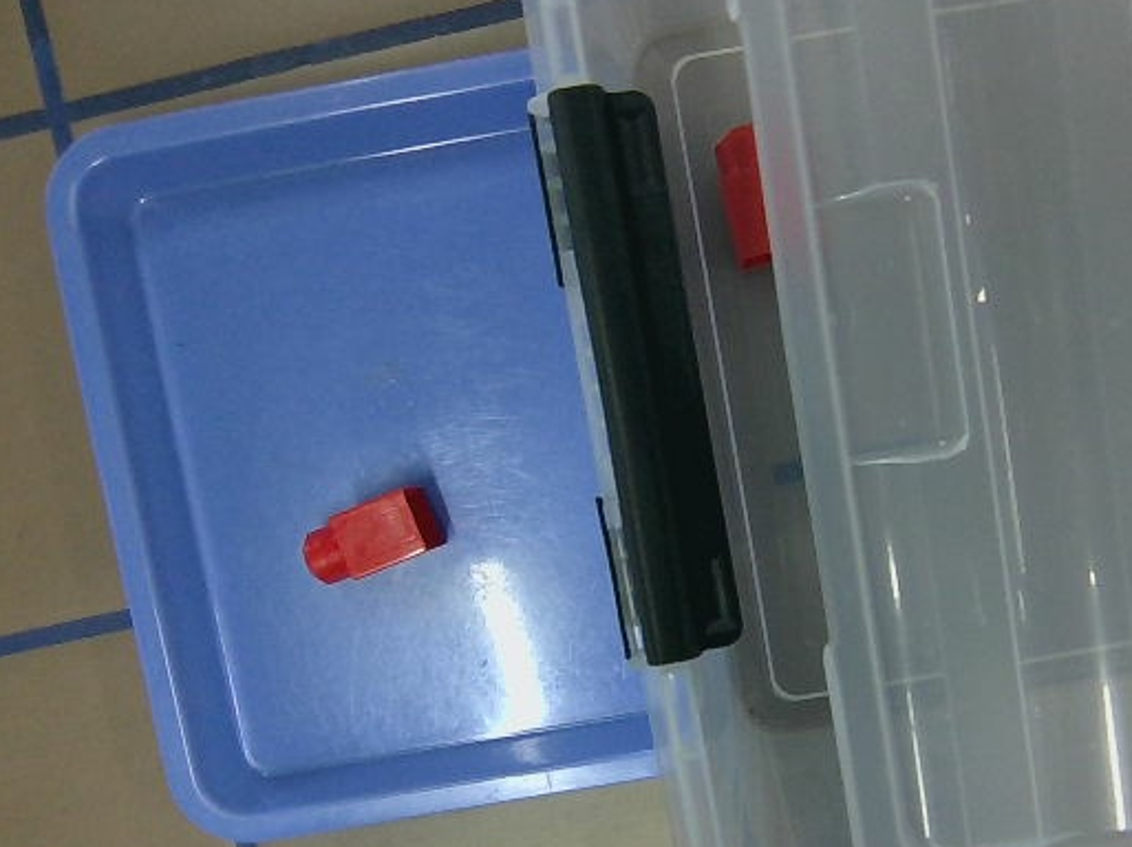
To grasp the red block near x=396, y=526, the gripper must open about 0.03 m.
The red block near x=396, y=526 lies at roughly 0.47 m from the camera.
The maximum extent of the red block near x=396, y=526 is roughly 0.06 m.
